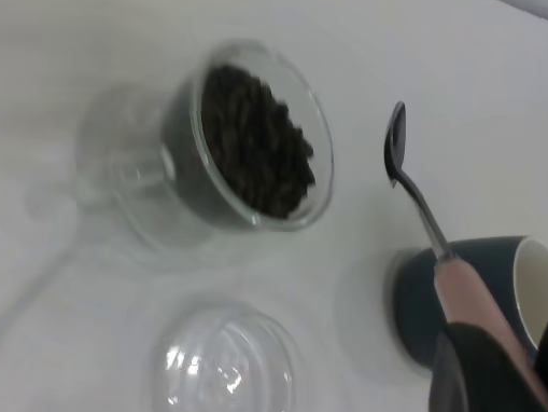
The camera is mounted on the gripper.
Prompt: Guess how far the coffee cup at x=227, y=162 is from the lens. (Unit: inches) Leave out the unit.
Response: 11.2

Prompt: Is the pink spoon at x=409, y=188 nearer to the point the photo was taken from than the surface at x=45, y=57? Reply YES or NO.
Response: NO.

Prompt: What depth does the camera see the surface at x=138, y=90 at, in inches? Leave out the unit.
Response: 14.1

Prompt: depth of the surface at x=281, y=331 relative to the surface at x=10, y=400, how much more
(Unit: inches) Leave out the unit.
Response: 4.4

